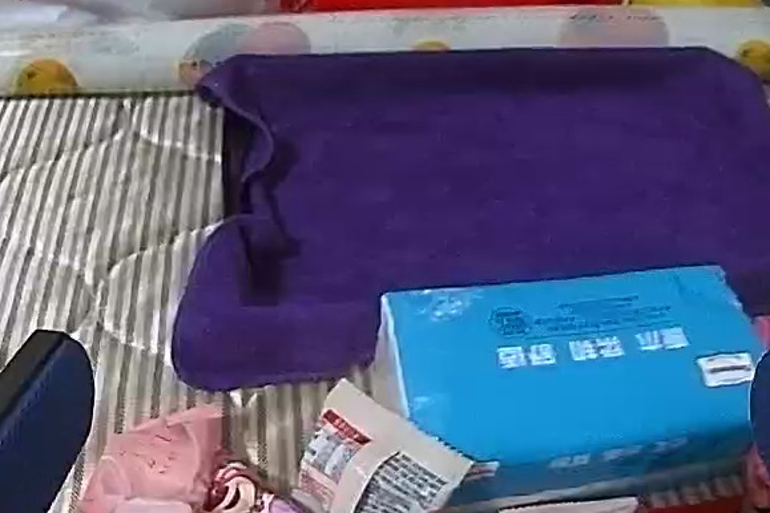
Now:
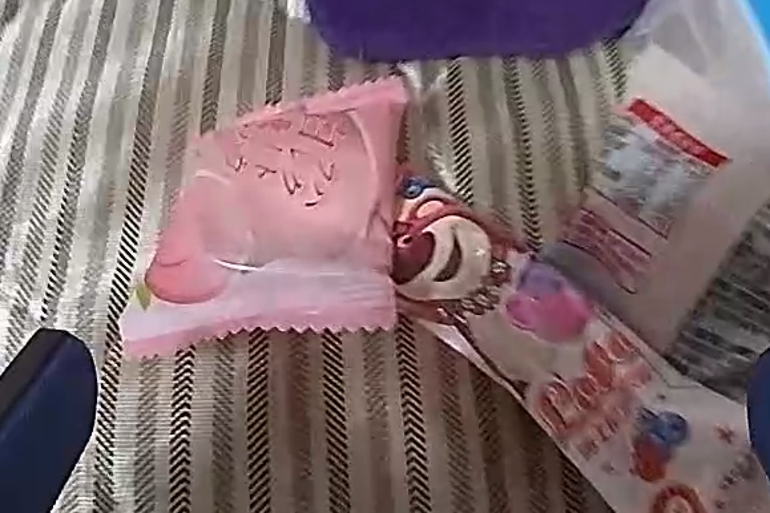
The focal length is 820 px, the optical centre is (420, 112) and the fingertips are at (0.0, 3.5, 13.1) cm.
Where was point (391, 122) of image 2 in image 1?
[211, 428]
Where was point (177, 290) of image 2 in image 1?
[94, 512]
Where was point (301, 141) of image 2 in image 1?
[156, 440]
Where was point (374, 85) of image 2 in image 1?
[205, 407]
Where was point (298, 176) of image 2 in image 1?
[154, 458]
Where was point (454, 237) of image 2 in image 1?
[237, 488]
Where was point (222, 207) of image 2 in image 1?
[114, 473]
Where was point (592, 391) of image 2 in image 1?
out of view
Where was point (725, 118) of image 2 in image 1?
[373, 417]
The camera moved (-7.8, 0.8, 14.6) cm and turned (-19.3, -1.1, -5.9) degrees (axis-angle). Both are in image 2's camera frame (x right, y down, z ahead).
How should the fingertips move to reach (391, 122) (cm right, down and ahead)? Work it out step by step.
Match in image 1: (211, 428)
Lens distortion: too large to triangulate
Depth by eye ~ 18.0 cm
Right of the camera = (x - centre x) * depth / focal length = (391 - 420) * 18.0 / 820 = -0.6 cm
Down from the camera = (y - centre y) * depth / focal length = (122 - 112) * 18.0 / 820 = 0.2 cm
From the fingertips = (right, down, depth) - fingertips = (-0.6, 0.2, 18.0) - (0.0, 3.5, 13.1) = (-0.6, -3.3, 4.9) cm
If I closed now, would that point be between the fingertips? no
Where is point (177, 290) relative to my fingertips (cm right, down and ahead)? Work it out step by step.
Match in image 1: (94, 512)
Lens distortion: too large to triangulate
Depth by eye ~ 14.4 cm
Right of the camera ~ -4.5 cm
Down from the camera ~ 3.3 cm
From the fingertips = (right, down, depth) - fingertips = (-4.5, 3.3, 14.4) - (0.0, 3.5, 13.1) = (-4.5, -0.2, 1.3) cm
If I closed now, would that point be between the fingertips? maybe
